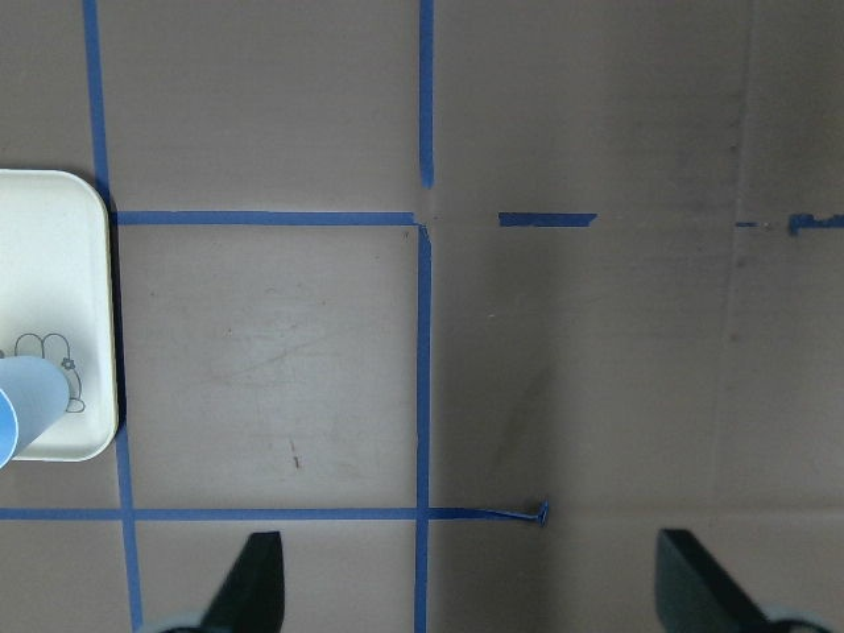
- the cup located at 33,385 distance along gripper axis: 27 cm
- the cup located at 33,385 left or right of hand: Left
